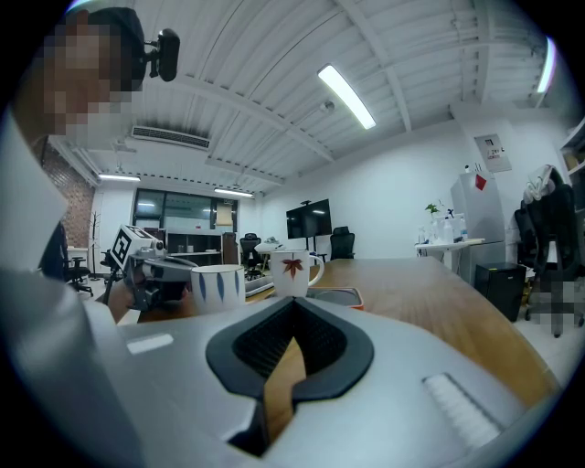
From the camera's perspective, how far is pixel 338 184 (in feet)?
9.66

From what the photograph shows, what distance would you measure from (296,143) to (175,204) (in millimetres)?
4085

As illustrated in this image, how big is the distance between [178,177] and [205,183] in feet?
2.83

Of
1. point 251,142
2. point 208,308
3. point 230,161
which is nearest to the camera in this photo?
point 208,308

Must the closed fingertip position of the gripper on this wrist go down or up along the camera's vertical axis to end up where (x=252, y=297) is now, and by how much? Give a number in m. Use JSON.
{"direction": "down", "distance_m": 0.113}

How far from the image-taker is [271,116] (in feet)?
5.93

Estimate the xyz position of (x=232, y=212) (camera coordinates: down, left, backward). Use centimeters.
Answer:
(-64.8, 224.3, -469.0)

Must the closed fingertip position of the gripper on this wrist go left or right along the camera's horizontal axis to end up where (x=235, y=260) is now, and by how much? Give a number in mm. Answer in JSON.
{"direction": "left", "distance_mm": 907}

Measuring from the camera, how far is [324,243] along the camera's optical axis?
300.4 cm

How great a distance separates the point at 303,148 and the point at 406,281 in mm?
3202

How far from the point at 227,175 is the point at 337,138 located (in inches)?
122.95

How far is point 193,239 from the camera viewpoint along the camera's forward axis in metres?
1.81

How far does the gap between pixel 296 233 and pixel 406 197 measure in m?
2.40

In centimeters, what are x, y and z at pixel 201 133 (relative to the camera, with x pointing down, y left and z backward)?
(-181.6, 175.3, -197.5)

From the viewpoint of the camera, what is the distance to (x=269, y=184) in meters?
4.51

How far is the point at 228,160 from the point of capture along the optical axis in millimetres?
3004

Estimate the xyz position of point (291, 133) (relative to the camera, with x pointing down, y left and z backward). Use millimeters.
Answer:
(-1695, 66, -2126)

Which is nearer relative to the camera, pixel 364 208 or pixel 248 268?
pixel 364 208

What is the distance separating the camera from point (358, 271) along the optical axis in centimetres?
50.3

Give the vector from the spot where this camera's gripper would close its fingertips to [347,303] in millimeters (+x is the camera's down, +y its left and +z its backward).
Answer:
(68, -94, -97)

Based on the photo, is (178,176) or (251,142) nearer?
(251,142)

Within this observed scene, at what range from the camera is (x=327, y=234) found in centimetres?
255.1

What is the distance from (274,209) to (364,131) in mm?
3370

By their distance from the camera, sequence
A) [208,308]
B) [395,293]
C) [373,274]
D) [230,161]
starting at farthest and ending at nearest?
[230,161], [373,274], [395,293], [208,308]

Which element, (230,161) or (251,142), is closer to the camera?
(251,142)

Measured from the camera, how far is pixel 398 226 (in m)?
2.03

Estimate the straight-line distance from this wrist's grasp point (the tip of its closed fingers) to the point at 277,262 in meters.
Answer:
0.14
